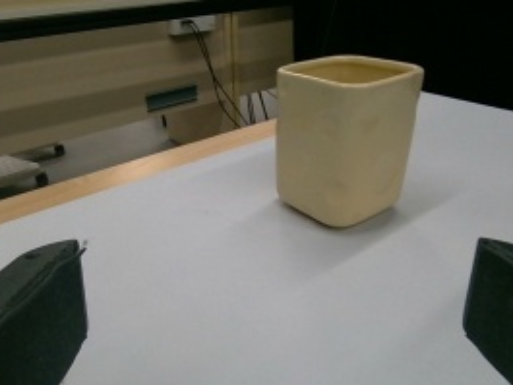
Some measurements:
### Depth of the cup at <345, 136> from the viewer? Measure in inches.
10.7

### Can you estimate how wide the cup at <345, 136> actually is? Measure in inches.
3.8

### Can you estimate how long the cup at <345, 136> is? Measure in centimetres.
13.9

